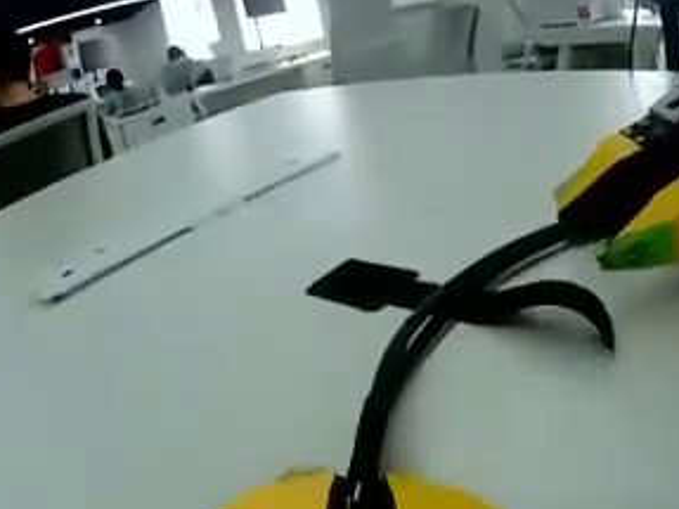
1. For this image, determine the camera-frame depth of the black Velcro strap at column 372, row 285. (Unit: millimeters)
230 millimeters
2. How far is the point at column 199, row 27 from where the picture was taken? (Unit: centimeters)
566.9 centimeters
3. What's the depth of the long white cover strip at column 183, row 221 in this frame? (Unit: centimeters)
38.2 centimeters
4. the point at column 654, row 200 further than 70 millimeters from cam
Yes
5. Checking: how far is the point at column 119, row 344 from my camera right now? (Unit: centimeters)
22.8 centimeters
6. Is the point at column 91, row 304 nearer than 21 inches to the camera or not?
Yes
